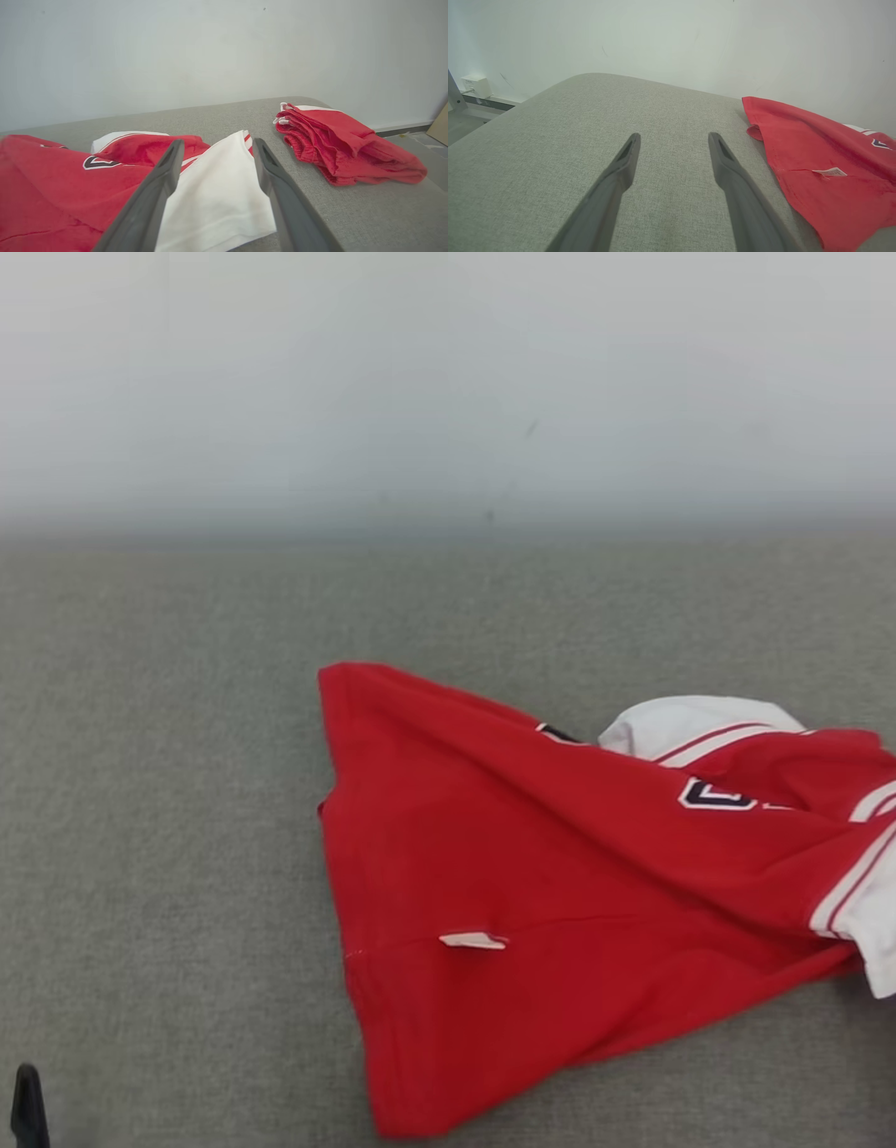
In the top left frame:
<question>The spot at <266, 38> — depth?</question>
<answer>19.9 inches</answer>
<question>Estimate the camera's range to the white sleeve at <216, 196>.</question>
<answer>6.2 inches</answer>
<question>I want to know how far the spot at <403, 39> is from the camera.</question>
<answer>21.5 inches</answer>
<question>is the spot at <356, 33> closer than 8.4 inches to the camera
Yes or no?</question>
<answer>no</answer>
